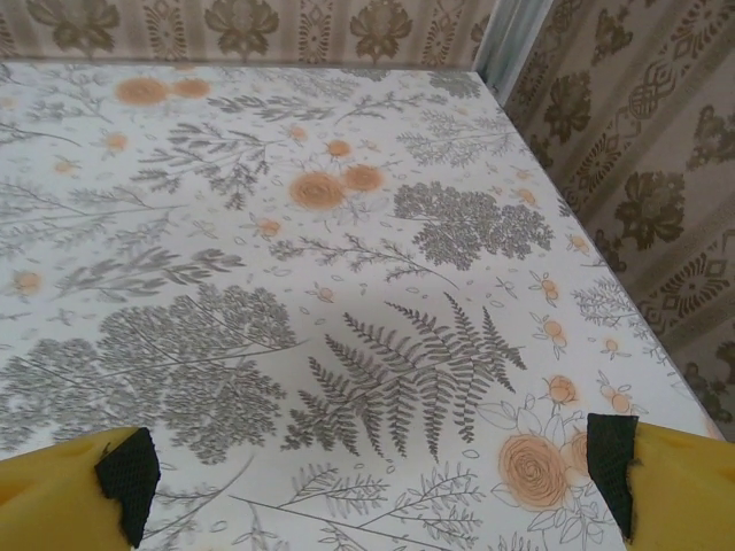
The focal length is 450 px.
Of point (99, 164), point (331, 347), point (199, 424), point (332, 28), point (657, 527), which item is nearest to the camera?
point (657, 527)

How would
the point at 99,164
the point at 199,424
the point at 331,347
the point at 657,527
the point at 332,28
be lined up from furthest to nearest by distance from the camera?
the point at 332,28, the point at 99,164, the point at 331,347, the point at 199,424, the point at 657,527

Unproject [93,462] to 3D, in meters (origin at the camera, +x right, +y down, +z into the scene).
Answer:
(-0.047, 0.031, 0.074)

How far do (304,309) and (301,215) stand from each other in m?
0.08

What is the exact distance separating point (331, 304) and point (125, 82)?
27.6 cm

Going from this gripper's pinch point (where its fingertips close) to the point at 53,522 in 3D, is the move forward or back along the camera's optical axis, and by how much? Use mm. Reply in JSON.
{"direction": "back", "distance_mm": 28}

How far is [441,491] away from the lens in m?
0.23

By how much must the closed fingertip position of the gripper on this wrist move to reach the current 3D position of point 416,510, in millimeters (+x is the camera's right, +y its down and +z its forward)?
(22, 83, 132)

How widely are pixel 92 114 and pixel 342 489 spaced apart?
336 millimetres

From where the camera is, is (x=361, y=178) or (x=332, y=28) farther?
(x=332, y=28)

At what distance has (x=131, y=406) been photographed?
0.754 ft

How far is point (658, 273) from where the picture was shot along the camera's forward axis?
36.7 cm

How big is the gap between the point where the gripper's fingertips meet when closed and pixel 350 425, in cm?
15.8

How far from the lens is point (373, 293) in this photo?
0.30 meters

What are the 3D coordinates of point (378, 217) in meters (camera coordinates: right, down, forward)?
(0.006, -0.043, 0.338)

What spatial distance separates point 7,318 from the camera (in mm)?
245

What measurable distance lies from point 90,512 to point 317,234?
255 millimetres

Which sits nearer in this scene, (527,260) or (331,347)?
(331,347)

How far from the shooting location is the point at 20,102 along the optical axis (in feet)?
1.13

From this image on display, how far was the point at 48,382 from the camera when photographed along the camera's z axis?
22.9 cm

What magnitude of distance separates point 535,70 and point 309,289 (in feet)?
1.22

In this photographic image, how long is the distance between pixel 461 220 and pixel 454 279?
0.06 metres

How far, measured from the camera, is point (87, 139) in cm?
33.4

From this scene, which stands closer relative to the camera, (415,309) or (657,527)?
(657,527)

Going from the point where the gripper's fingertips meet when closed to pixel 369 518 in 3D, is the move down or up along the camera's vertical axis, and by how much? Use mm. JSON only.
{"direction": "down", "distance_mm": 84}

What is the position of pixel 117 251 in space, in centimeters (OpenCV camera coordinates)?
(-16.0, -1.5, 28.2)

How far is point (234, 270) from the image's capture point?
0.29m
